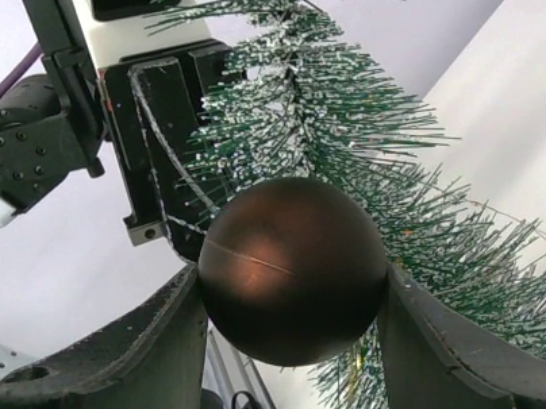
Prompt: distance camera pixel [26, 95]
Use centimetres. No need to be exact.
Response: The camera is 34cm from pixel [26, 95].

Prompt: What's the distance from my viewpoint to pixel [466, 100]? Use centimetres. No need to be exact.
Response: 71cm from the camera.

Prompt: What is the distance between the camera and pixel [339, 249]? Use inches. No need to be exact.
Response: It's 5in away.

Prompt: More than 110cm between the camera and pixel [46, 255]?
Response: No

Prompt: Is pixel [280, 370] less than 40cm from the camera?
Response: No

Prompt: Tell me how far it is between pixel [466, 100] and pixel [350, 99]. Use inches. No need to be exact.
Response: Roughly 24in in a straight line.

